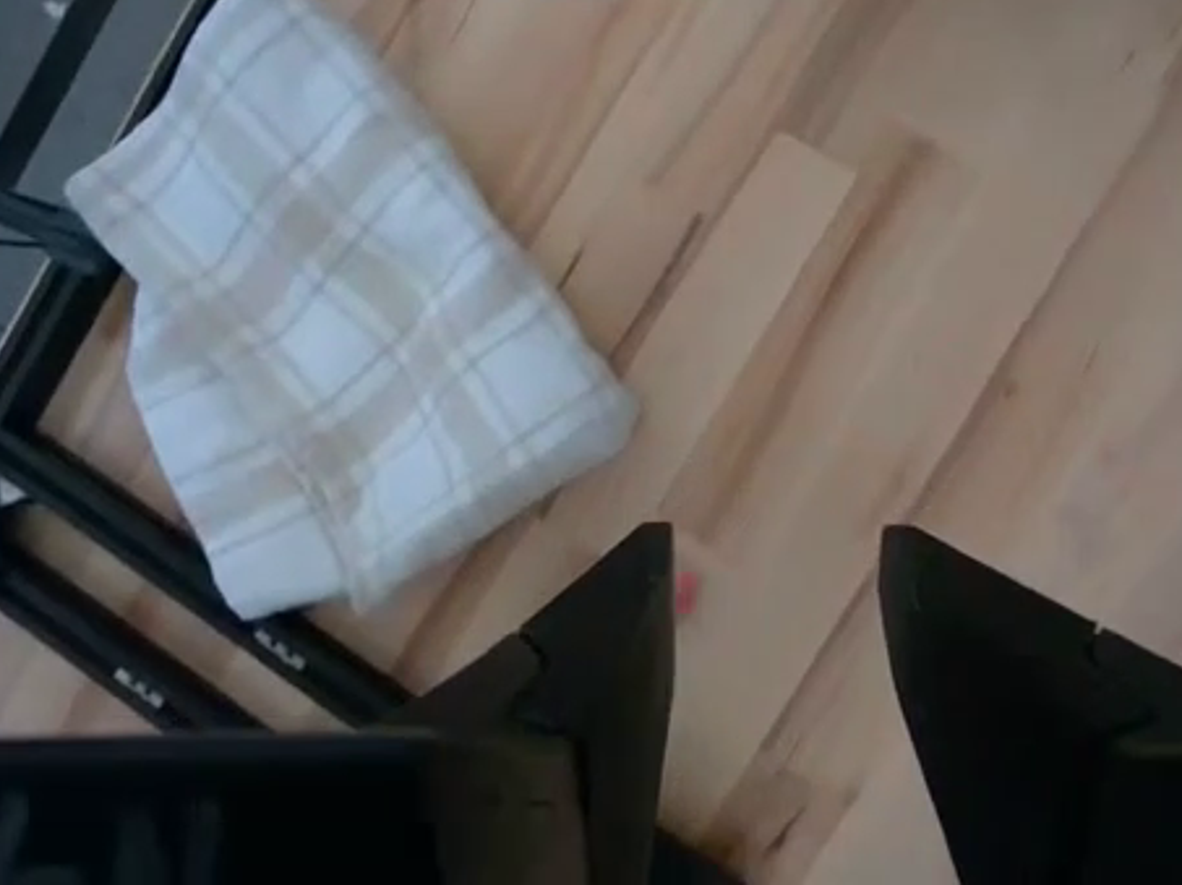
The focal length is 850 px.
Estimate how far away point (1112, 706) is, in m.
0.062
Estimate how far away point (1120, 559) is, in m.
0.350
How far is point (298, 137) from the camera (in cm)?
34.5
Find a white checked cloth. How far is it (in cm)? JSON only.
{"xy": [379, 398], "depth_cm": 36.3}
